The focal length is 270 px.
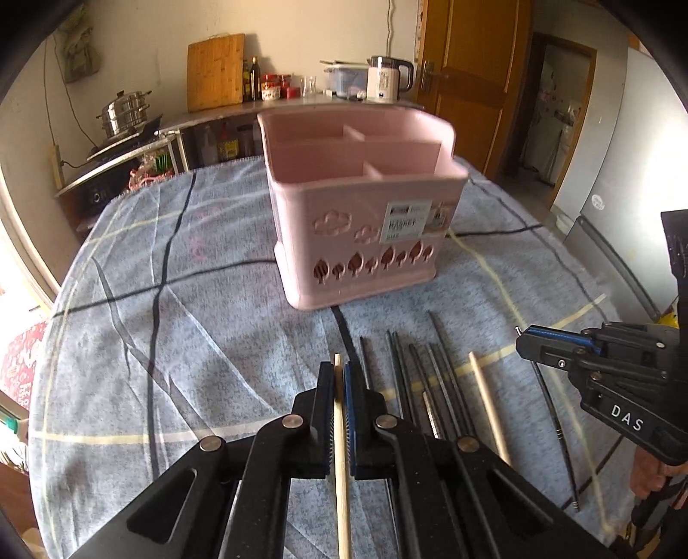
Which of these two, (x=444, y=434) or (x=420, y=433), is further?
(x=444, y=434)

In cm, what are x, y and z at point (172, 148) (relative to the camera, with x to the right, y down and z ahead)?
(-71.0, -64.2, 81.0)

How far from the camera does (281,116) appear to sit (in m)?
0.170

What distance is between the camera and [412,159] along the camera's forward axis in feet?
0.625

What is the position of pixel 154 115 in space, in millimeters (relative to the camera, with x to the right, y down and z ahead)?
(-1031, -1027, 901)

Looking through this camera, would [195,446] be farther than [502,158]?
No

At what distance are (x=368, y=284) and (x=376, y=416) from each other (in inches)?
6.03

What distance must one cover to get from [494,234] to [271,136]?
0.298m

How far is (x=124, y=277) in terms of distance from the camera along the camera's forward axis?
0.231m

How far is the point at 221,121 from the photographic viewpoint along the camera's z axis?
3.411 feet

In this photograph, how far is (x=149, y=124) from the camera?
2.506 ft

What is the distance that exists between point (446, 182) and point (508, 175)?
131.90 inches

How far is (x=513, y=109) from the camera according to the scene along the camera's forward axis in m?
1.105

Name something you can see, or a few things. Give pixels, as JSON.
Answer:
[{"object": "pale wooden chopstick", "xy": [341, 472]}]

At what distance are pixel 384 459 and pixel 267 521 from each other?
0.132 feet

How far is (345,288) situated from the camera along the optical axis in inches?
8.69

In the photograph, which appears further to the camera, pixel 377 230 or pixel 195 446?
pixel 377 230

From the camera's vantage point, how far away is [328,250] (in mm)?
185
